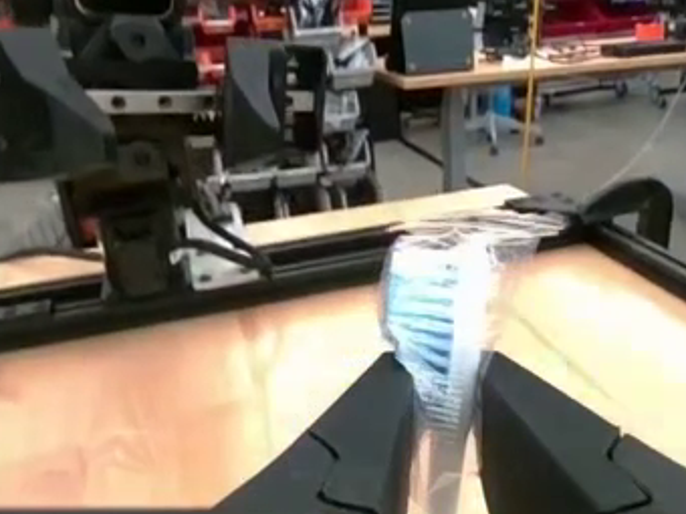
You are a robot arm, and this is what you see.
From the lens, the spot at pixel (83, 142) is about 221 mm away.
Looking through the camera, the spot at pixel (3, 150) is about 246 mm away.
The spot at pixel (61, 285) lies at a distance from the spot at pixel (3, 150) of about 274 mm.
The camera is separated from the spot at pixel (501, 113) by 3782 mm.
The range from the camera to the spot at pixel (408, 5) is 1965 mm.
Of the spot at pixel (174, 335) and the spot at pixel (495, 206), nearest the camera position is the spot at pixel (174, 335).
